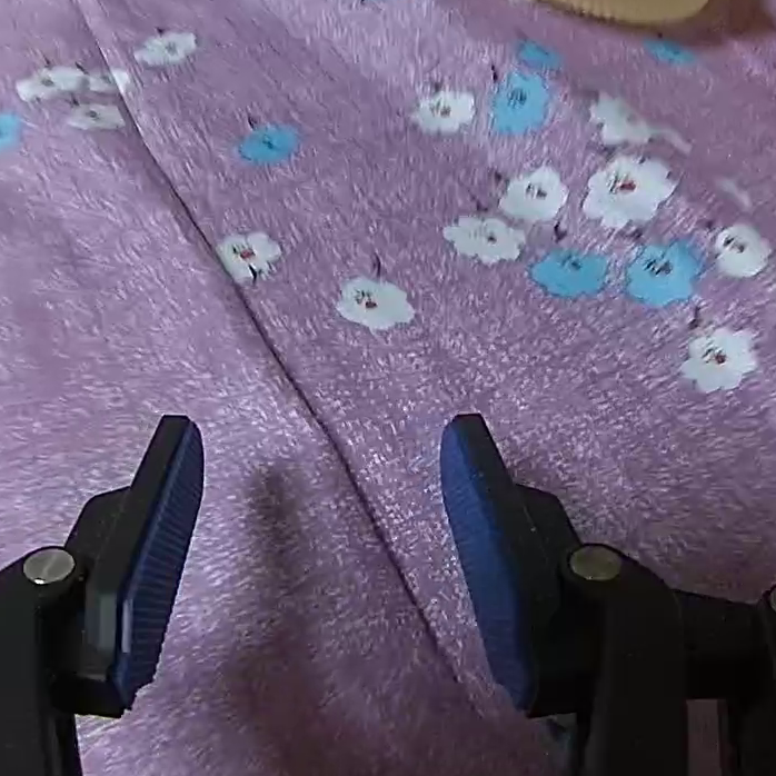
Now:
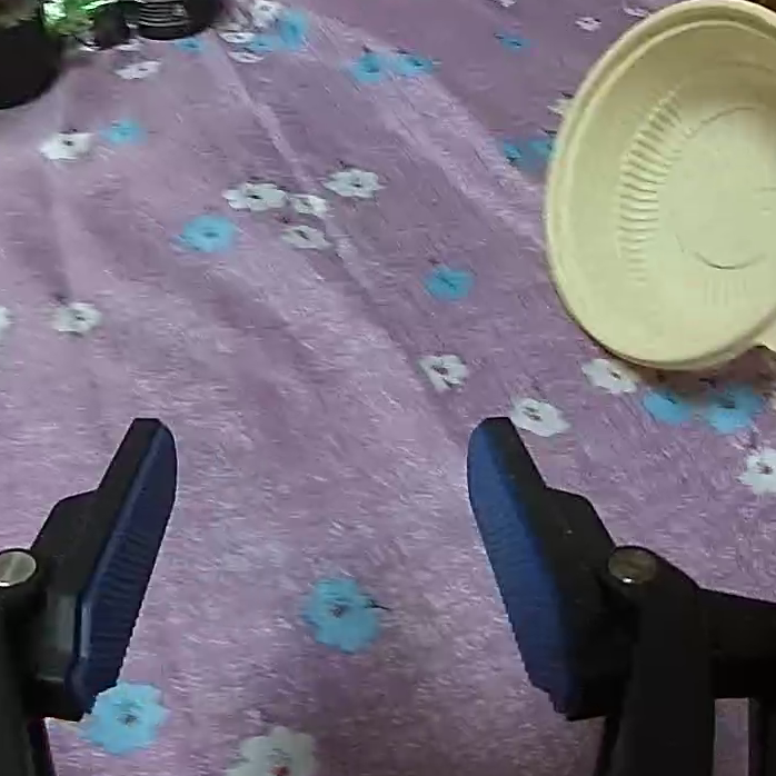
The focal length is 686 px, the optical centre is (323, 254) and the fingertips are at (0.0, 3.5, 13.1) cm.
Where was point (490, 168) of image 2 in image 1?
[337, 8]
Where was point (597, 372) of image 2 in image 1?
[464, 236]
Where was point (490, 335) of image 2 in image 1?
[318, 202]
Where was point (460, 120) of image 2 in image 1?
out of view
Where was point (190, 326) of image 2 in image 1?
out of view
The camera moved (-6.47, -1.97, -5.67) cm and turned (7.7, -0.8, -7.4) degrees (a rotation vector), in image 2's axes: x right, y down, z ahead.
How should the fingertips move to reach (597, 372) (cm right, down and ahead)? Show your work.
Match in image 1: (464, 236)
Lens distortion: too large to triangulate
Depth ≈ 25.0 cm
Right of the camera ≈ 10.7 cm
Down from the camera ≈ 4.6 cm
Offset = (right, down, depth) - fingertips = (10.7, 4.6, 25.0) - (0.0, 3.5, 13.1) = (10.7, 1.1, 11.9) cm
Between the fingers? no
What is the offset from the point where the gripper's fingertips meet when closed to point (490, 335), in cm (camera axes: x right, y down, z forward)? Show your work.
Match in image 1: (318, 202)
Lens distortion: small
Without the rotation = (318, 202) rotated by (-7.7, 0.8, 7.4) degrees = (328, 294)
Shift in x = 328 - 490 = -162 px
Pixels from centre = 328 - 323 = 5 px
Depth = (focal length · move right - pixels from centre · move ahead) / shift = (686 · (-6.47) - 5 · (-5.67)) / (-162) = (-4438.42 - (-28.35)) / (-162) = -4410.07 / (-162) = 27.2 cm
Right of the camera ≈ 6.8 cm
Down from the camera ≈ 3.3 cm
Offset = (right, down, depth) - fingertips = (6.8, 3.3, 27.2) - (0.0, 3.5, 13.1) = (6.8, -0.2, 14.1) cm
Between the fingers? no
